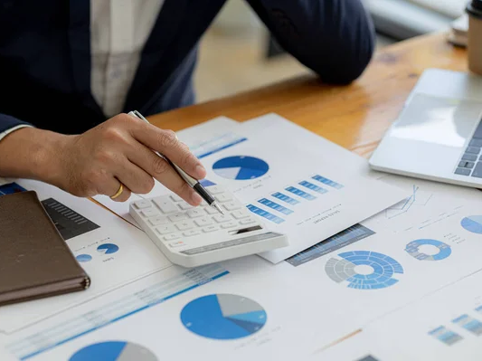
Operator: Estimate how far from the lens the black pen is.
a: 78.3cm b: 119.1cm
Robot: b
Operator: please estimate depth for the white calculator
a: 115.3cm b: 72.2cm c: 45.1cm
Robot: a
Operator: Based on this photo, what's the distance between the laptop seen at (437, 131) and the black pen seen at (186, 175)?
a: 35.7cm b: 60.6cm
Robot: a
